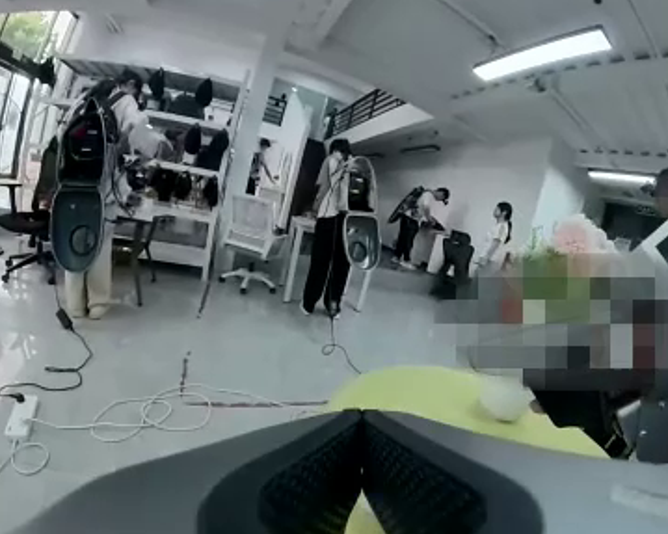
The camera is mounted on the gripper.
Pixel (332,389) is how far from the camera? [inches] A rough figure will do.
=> 56 in
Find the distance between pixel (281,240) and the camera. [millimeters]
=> 2735 mm
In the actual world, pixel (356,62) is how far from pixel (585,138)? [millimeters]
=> 3199 mm
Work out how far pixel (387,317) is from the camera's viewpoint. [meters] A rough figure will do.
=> 2.81 m
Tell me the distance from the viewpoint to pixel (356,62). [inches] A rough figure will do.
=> 115 in
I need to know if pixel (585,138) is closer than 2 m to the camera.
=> No
